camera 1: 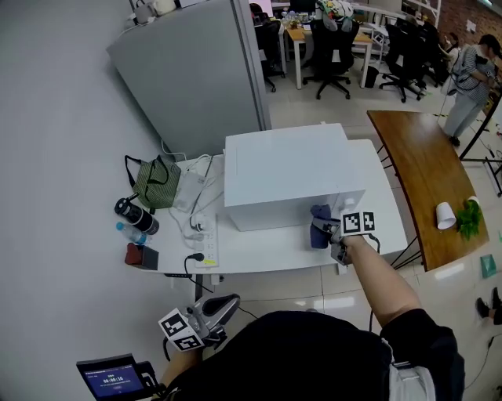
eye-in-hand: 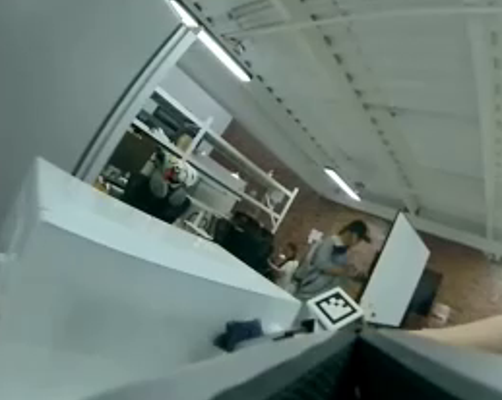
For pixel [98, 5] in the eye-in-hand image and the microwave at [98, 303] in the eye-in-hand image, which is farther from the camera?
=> Pixel [98, 5] in the eye-in-hand image
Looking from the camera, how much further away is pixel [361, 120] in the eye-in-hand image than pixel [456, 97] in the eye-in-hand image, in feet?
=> Approx. 3.8 ft
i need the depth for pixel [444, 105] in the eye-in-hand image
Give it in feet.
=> Approx. 7.2 ft
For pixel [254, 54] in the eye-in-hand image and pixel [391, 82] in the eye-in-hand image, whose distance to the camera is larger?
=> Pixel [254, 54] in the eye-in-hand image
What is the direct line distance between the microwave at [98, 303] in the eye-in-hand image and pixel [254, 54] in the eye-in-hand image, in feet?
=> Approx. 11.7 ft
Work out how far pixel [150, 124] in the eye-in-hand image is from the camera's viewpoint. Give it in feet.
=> Approx. 11.2 ft
